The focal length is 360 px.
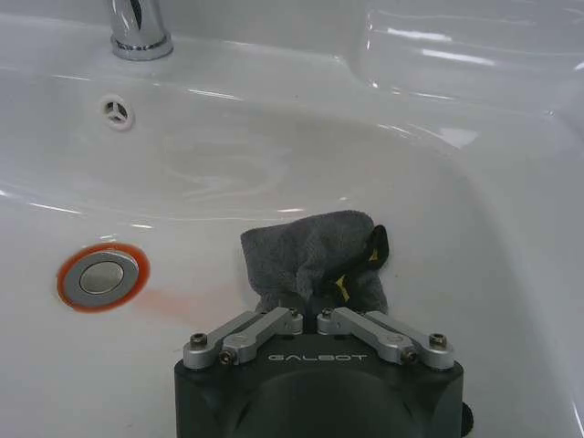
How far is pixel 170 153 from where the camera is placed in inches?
11.42

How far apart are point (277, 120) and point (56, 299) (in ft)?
0.733

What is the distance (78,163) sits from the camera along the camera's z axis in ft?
0.993

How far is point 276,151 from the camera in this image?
0.919ft

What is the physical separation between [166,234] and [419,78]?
0.254 m

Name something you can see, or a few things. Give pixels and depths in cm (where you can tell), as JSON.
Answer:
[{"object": "drain", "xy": [103, 276], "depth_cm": 29.0}, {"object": "washbasin", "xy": [474, 210]}, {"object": "towel", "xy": [310, 251]}]

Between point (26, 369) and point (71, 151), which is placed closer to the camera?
point (26, 369)

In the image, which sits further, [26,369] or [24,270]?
[24,270]

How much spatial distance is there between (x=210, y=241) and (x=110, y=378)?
0.405ft

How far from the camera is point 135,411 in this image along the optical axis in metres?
0.233

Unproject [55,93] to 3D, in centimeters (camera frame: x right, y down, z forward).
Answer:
(-18.4, -10.2, 27.8)

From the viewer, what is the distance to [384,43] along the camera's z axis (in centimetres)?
29.9

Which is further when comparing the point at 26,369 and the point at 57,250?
the point at 57,250

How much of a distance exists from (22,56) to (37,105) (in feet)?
0.143

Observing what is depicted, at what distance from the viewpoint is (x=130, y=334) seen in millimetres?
266

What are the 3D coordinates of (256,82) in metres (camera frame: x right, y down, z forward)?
(-0.024, -0.112, 0.284)

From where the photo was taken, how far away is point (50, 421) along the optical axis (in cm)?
22.6

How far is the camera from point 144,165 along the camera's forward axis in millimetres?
297
